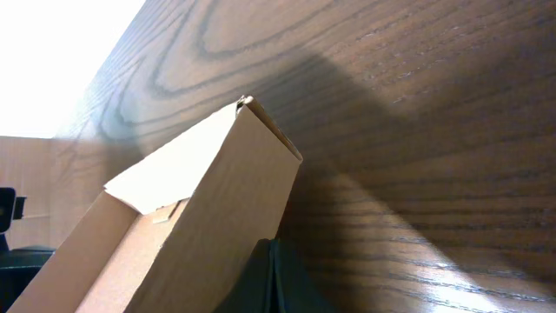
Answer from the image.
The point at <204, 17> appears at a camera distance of 8.5in.
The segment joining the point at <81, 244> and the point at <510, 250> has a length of 10.1in.
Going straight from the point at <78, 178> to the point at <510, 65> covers 24.2in.
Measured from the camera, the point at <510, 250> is 3.5in away.
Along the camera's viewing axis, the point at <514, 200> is 3.4in out.
